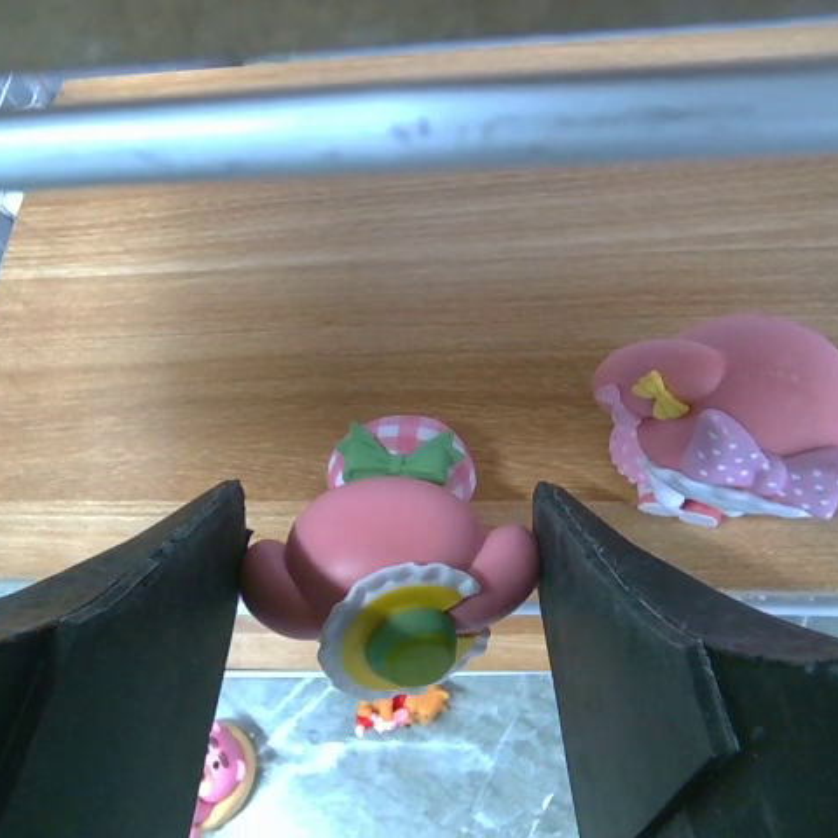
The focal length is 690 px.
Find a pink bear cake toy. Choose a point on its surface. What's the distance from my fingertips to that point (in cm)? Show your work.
Where the fingertips would meet: pixel (388, 500), depth ≈ 14.9 cm
Pink bear cake toy: pixel (742, 414), depth ≈ 12.3 cm
Forward = object depth − fingertip depth = 12.3 − 14.9 = -2.6 cm
Right of the fingertips ≈ 6.4 cm
Down from the fingertips ≈ -1.9 cm
Straight-line distance = √(forward² + right² + down²) = √((-2.6)² + 6.4² + (-1.9)²) = 7.2 cm
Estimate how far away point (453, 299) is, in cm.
20.3
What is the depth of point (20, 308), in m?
0.22
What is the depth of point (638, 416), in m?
0.13
